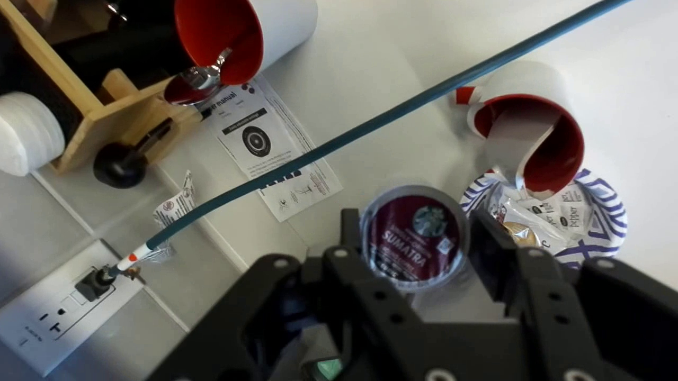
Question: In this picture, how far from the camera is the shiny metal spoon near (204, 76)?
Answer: 34.0 cm

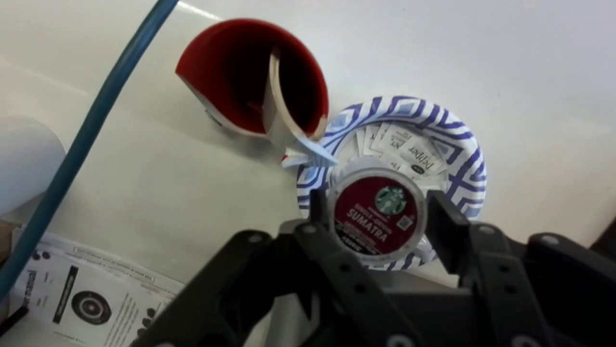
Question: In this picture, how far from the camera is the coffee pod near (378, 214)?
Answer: 15.5 cm

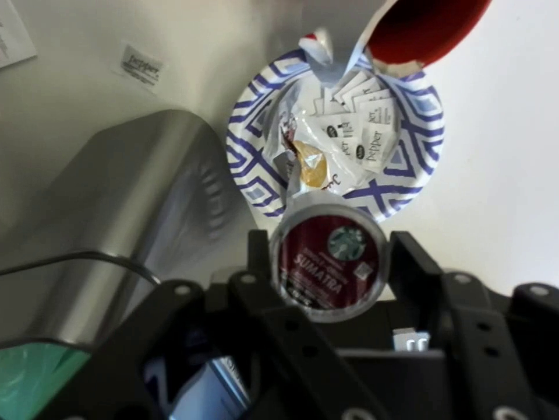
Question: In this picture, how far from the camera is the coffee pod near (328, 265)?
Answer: 16.7 cm

